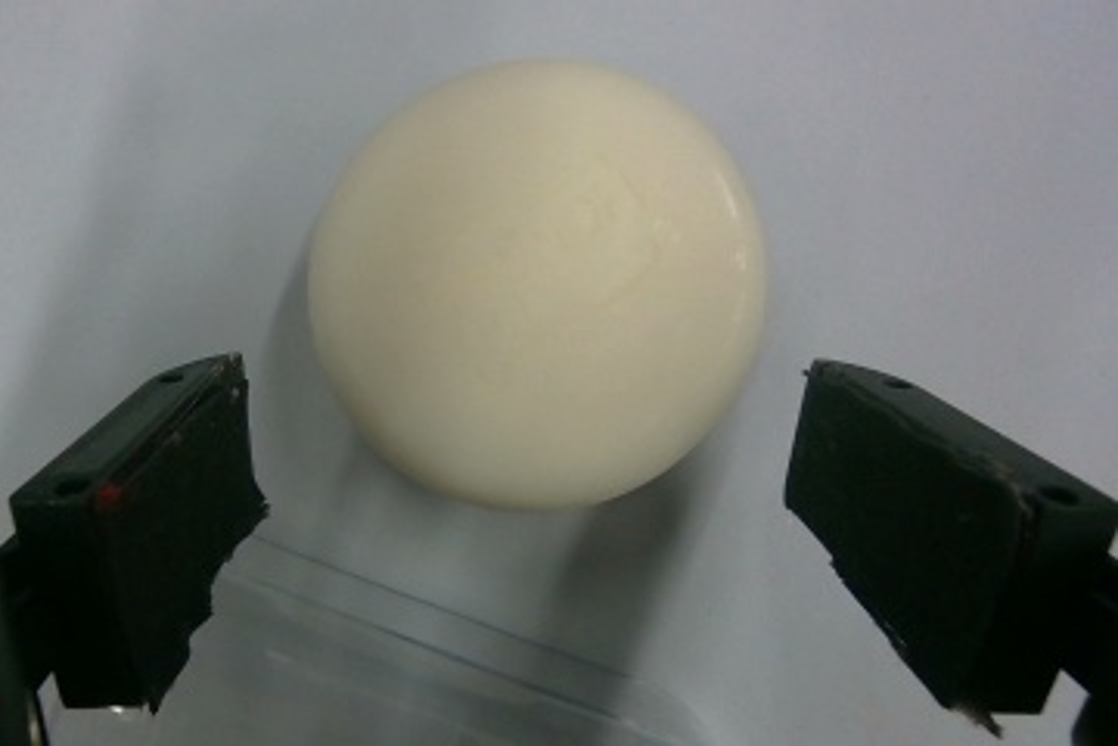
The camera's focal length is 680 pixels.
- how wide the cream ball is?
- 6.2 cm
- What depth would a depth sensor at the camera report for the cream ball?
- 9.0 cm
